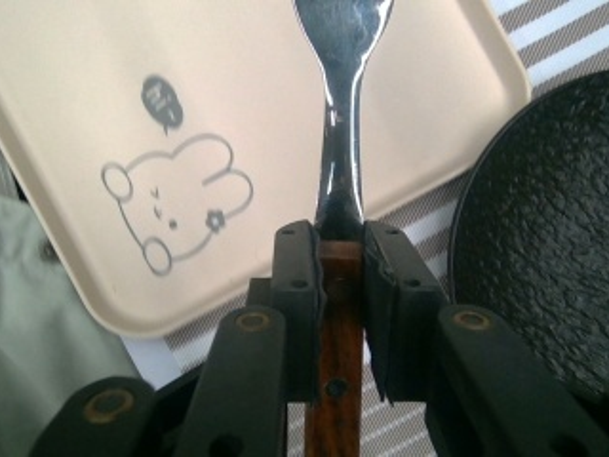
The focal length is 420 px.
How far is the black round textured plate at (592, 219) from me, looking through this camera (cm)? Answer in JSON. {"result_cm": 22.8}
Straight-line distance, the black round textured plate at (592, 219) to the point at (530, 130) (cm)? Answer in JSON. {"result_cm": 6.3}
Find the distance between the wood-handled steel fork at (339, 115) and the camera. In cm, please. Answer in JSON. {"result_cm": 9.5}
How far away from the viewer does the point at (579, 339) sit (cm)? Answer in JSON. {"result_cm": 22.6}
